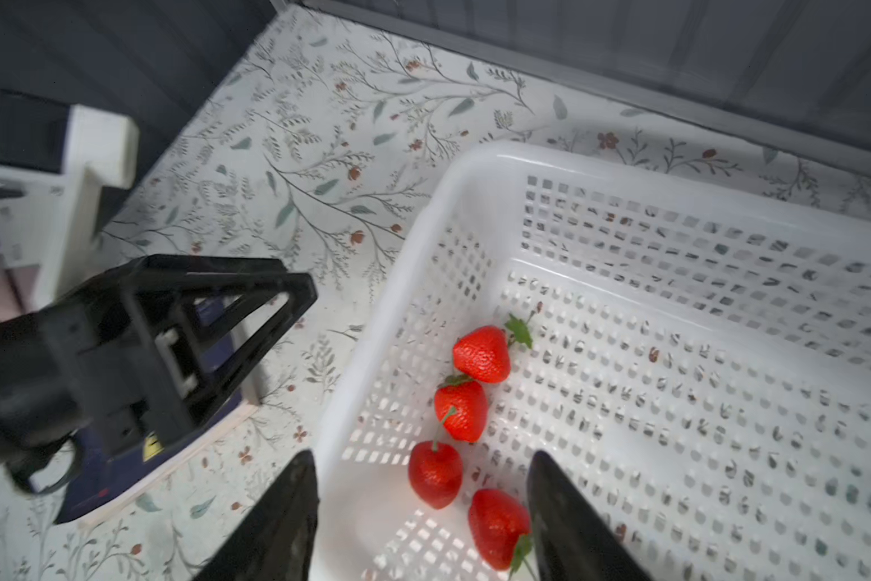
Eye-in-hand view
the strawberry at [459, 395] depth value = 270 mm
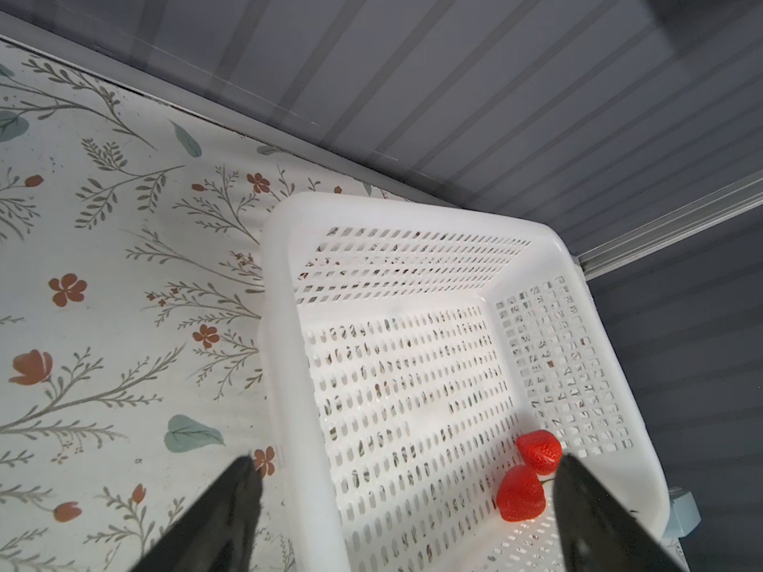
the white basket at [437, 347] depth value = 381 mm
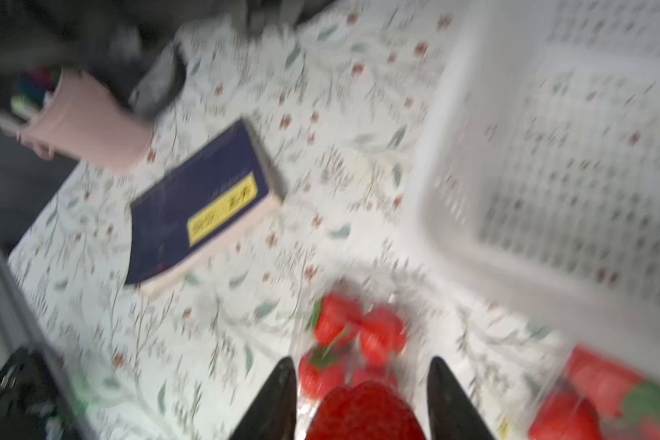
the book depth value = 356 mm
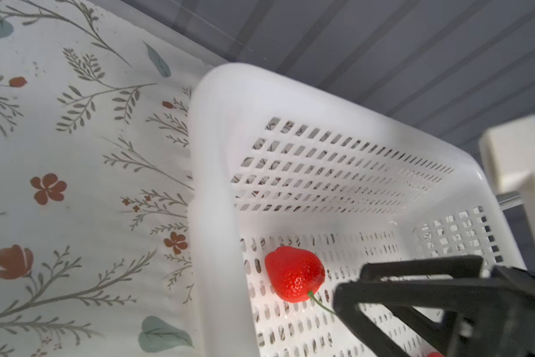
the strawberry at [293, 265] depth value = 208 mm
